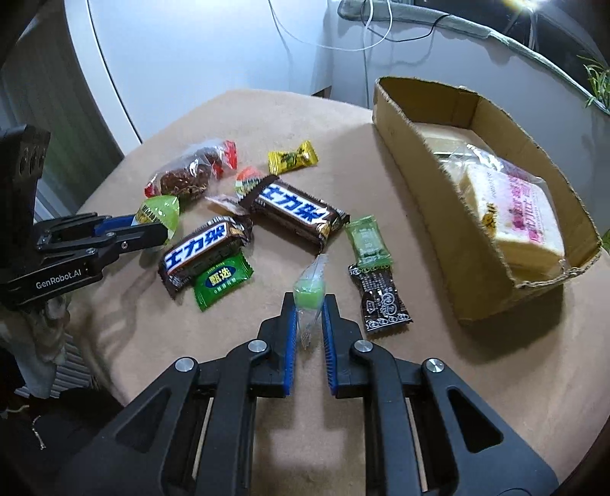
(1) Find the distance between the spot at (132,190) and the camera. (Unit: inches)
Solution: around 9.1 in
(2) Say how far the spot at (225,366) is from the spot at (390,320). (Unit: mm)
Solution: around 98 mm
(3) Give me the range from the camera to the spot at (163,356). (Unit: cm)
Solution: around 12.5 cm
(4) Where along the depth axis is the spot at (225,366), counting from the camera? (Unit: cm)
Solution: around 6.4 cm
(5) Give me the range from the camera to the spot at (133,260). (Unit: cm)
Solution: around 17.1 cm
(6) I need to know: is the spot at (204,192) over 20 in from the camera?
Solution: no
